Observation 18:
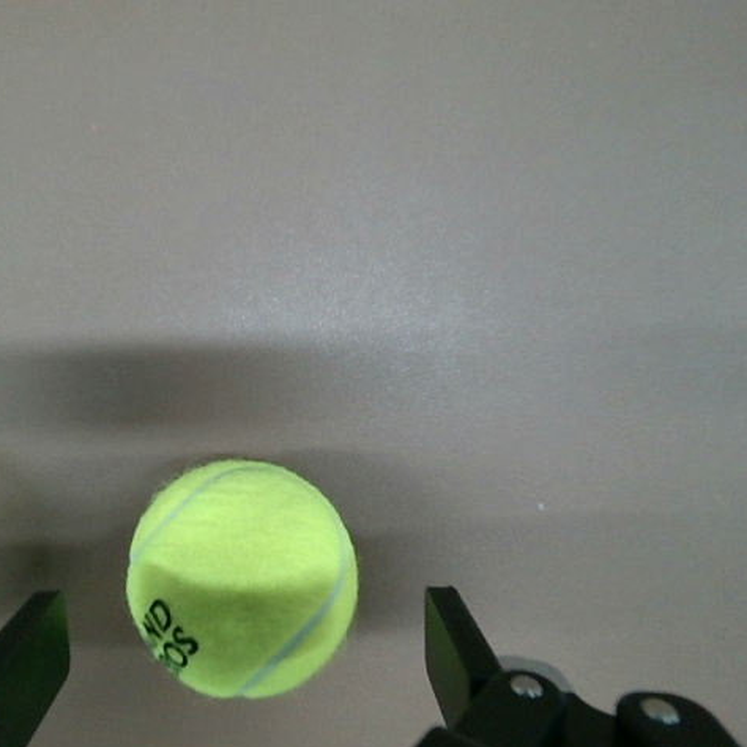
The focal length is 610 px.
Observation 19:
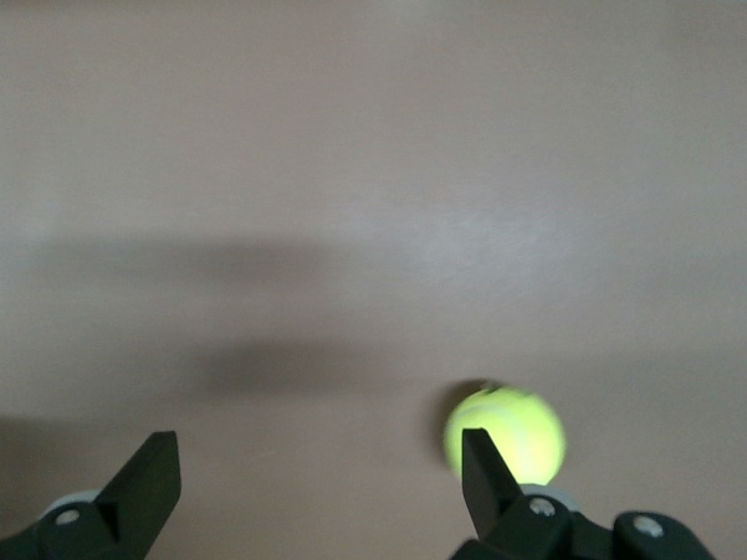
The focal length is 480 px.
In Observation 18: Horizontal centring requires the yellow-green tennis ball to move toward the right.
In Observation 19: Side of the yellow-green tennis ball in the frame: right.
